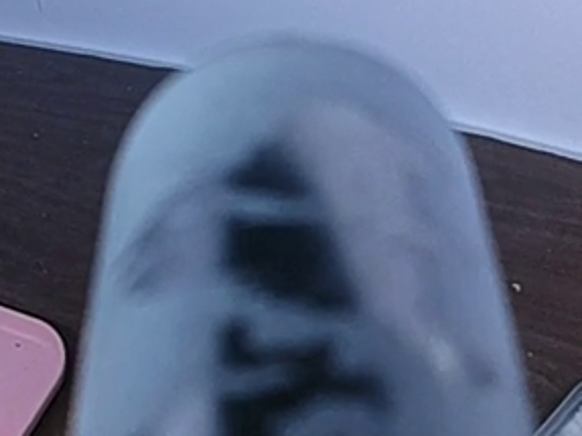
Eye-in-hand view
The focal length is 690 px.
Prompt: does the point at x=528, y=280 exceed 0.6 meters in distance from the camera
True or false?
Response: false

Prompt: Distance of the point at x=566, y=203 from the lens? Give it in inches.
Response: Roughly 19.4 inches from the viewpoint.

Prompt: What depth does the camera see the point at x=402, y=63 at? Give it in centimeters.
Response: About 56.6 centimeters.

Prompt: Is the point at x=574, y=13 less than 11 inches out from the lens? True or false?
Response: false

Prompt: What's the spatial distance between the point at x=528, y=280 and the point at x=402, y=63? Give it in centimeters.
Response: It comes to 22.5 centimeters.

